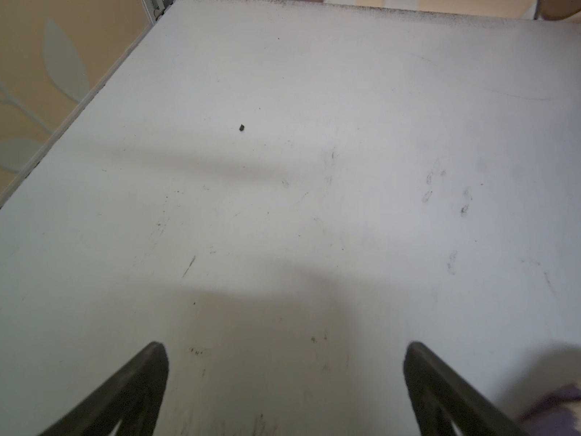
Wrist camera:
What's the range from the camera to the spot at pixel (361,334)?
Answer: 13.1 cm.
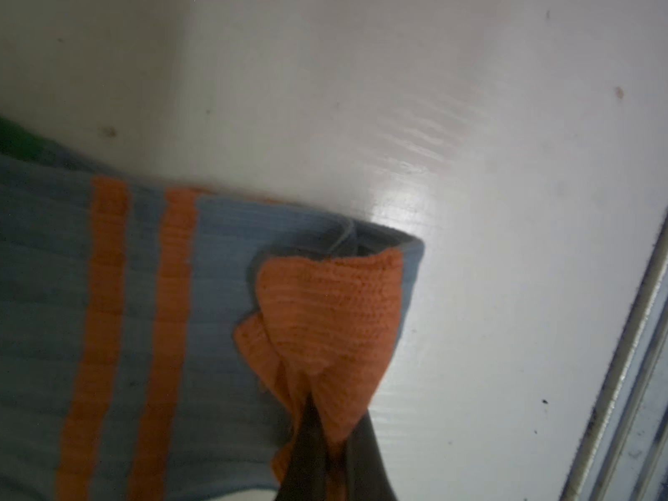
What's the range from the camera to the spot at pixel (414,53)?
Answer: 9.2 cm.
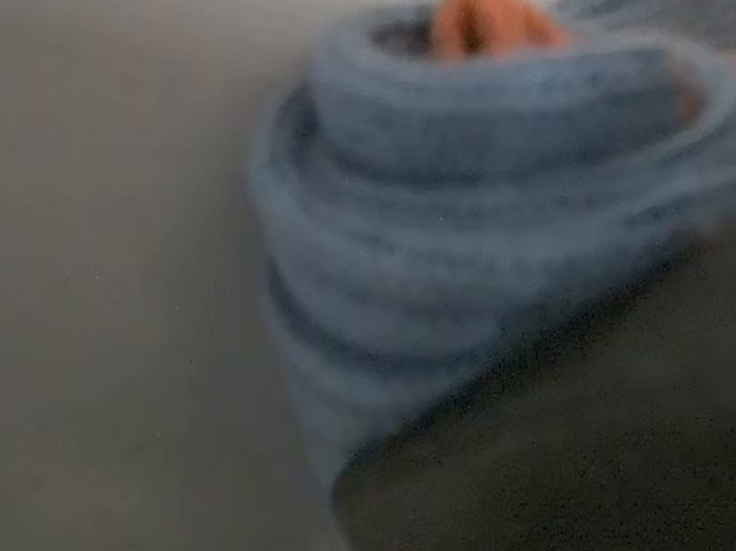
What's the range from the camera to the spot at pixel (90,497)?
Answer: 7.3 cm.
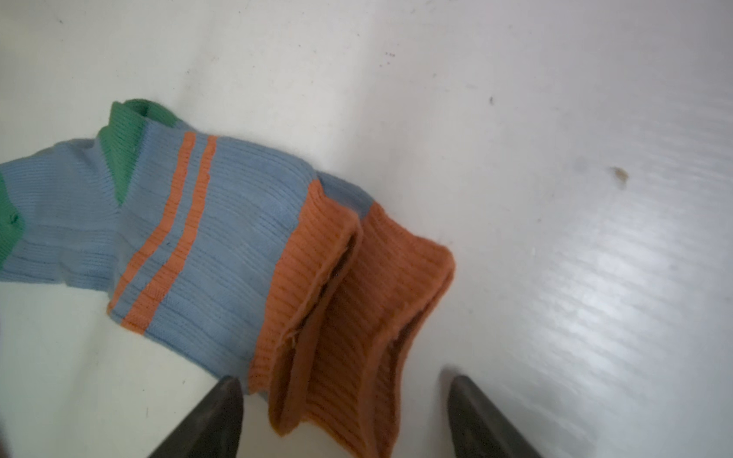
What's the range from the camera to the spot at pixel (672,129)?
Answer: 9.0 cm.
